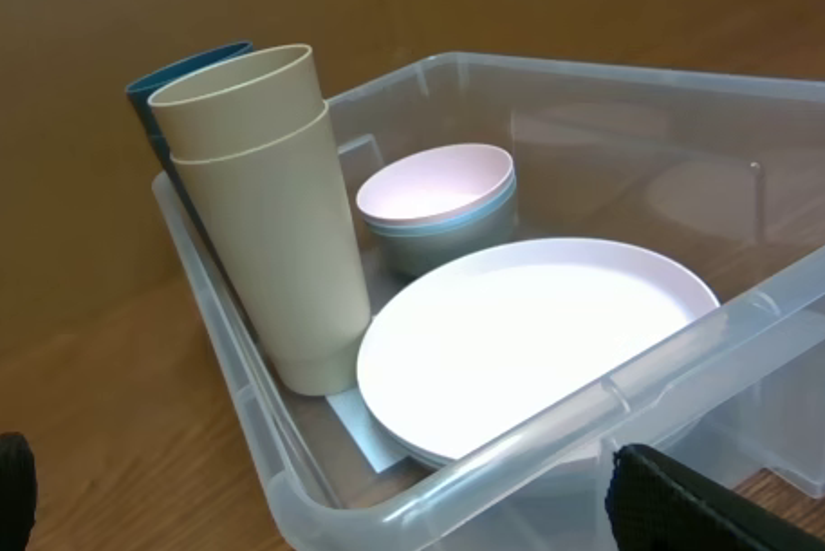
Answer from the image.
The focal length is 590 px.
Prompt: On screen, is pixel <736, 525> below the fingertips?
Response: yes

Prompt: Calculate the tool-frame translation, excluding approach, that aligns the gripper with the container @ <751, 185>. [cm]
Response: right by 21.3 cm, down by 2.4 cm

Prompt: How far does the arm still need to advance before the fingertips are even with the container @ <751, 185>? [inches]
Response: 8.1 in

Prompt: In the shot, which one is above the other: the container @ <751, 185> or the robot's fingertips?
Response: the container @ <751, 185>

